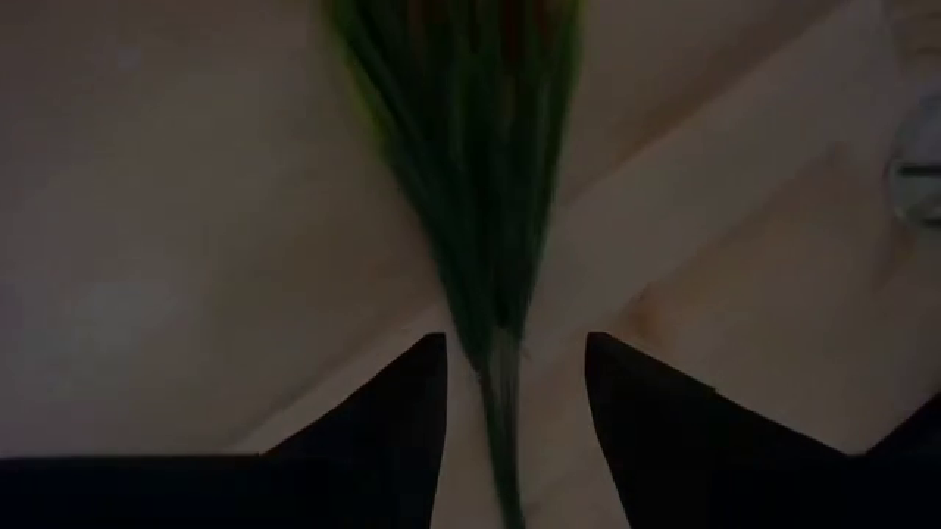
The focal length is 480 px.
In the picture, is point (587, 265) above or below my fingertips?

Above

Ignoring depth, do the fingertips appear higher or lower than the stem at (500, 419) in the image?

Higher

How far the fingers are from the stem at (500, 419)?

Approximately 71 mm

